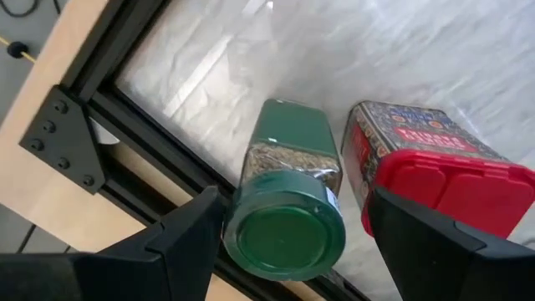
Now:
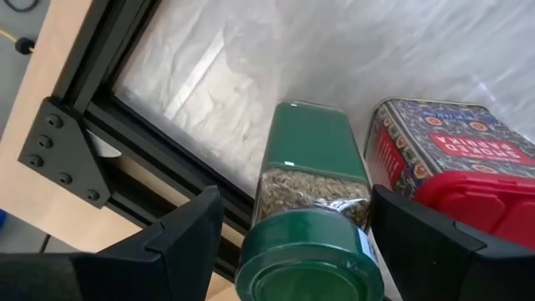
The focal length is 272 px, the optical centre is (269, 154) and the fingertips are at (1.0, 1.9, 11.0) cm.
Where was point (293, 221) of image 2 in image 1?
[275, 177]
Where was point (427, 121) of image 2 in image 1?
[393, 118]
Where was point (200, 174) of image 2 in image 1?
[192, 164]
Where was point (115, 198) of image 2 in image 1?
[109, 185]
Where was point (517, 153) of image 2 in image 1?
[462, 144]
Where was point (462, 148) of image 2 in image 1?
[419, 138]
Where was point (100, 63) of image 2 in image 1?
[108, 56]
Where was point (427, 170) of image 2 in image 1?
[386, 150]
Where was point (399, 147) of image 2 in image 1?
[367, 136]
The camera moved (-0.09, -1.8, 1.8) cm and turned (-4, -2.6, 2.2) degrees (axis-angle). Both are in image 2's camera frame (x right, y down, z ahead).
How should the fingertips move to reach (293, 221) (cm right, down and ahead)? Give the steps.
Match in image 1: (275, 177)
Lens distortion: small
Corrected for the turn = (275, 177) rotated by (4, 2.6, -2.2) degrees = (288, 158)
Parallax in y = 158 - 221 = -63 px
Pixels from centre = 158 - 154 = 4 px
Depth = (focal length * move down - pixels from centre * move ahead) / parallax = (272 * (-1.8) - 4 * 1.8) / (-63) = (-489.6 - 7.2) / (-63) = -496.8 / (-63) = 7.9 cm
Right of the camera = (x - centre x) * depth / focal length = (293 - 269) * 7.9 / 272 = 0.7 cm
Down from the camera = (y - centre y) * depth / focal length = (221 - 154) * 7.9 / 272 = 1.9 cm
From the fingertips = (right, down, depth) - fingertips = (0.7, 1.9, 7.9) - (1.0, 1.9, 11.0) = (-0.3, 0.0, -3.1) cm
Is that point where the fingertips would close? maybe
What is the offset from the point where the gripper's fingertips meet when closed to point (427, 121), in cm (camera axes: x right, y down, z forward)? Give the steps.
Match in image 1: (393, 118)
Lens distortion: small
Corrected for the turn = (393, 118) rotated by (4, 2.6, -2.2) degrees = (408, 92)
Parallax in y = 92 - 121 = -29 px
Pixels from centre = 92 - 154 = -62 px
Depth = (focal length * move down - pixels from centre * move ahead) / parallax = (272 * (-1.8) - (-62) * 1.8) / (-29) = (-489.6 - (-111.6)) / (-29) = -378 / (-29) = 13.0 cm
Right of the camera = (x - centre x) * depth / focal length = (427 - 269) * 13.0 / 272 = 7.6 cm
Down from the camera = (y - centre y) * depth / focal length = (121 - 154) * 13.0 / 272 = -1.6 cm
From the fingertips = (right, down, depth) - fingertips = (7.6, -1.6, 13.0) - (1.0, 1.9, 11.0) = (6.6, -3.5, 2.0) cm
Is that point where the fingertips would close? no
